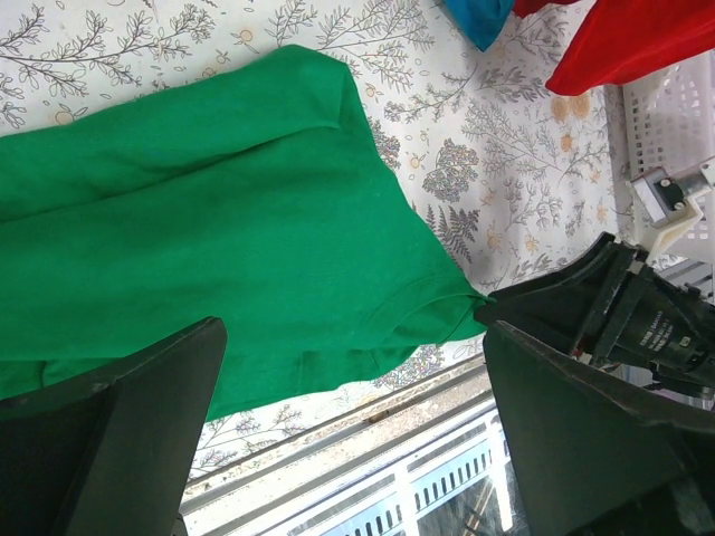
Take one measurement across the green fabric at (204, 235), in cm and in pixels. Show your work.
Real size ≈ 22.1 cm
Endpoints: (159, 93), (259, 404)
Size in pixels = √((259 - 159)² + (404 - 93)²) = 327 px
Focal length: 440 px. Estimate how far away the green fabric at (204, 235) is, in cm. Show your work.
Depth = focal length · real size / size in pixels = 440 · 22.1 / 327 = 29.7 cm
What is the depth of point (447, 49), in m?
0.408
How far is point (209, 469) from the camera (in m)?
0.313
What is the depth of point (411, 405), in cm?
40.4
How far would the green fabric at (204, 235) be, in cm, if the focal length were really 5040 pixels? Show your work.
Depth = focal length · real size / size in pixels = 5040 · 22.1 / 327 = 340.6 cm
